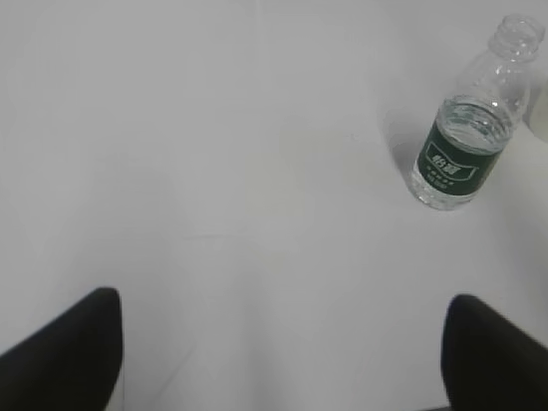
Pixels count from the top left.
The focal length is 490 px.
Input: depth of the bottle at [463, 131]
Roughly is fine.
Output: Approximately 0.37 meters.
Input: How far off is the surface at [519, 198] from whoever took this picture? Roughly is fine.
Output: Approximately 0.44 meters.
Input: quick check: the surface at [428, 199] or the surface at [484, 351] closer to cam?
Output: The surface at [484, 351].
Input: depth of the surface at [62, 3]
Roughly is fine.
Output: Approximately 0.58 meters.
Input: How far away does the surface at [182, 205] sit from the point where this was shot? Roughly is fine.
Output: Approximately 0.42 meters.
